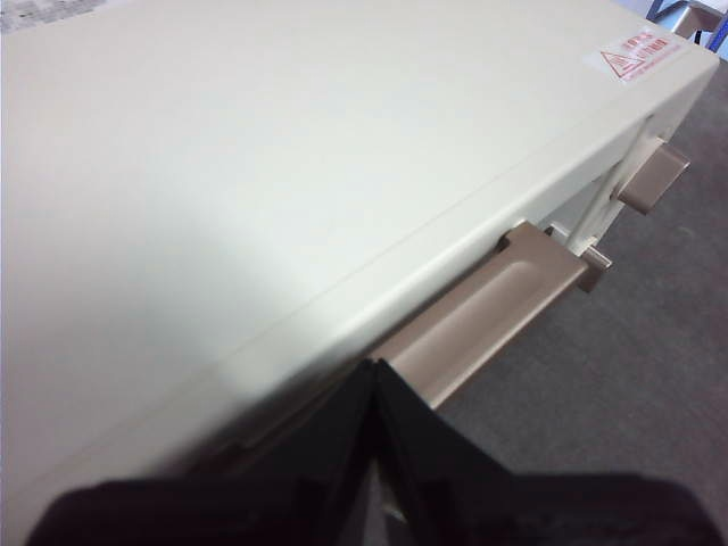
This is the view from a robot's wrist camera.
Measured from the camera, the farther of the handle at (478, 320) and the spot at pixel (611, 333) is the spot at pixel (611, 333).
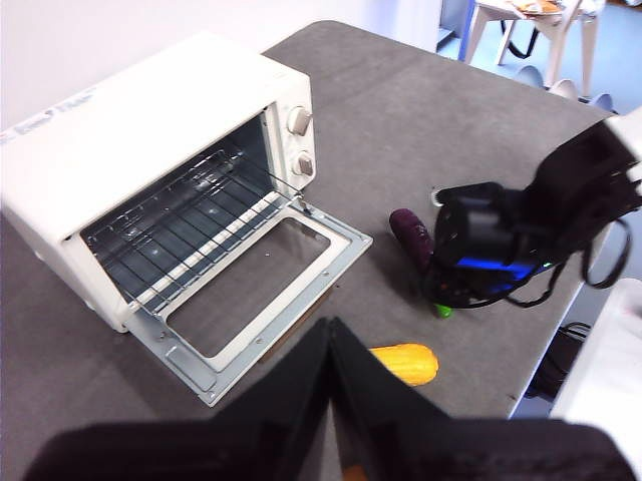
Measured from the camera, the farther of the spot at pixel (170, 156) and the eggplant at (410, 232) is the eggplant at (410, 232).
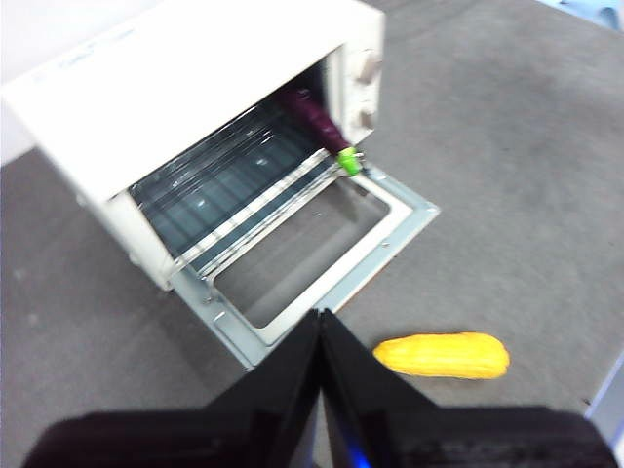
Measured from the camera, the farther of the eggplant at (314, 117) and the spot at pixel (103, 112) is the eggplant at (314, 117).
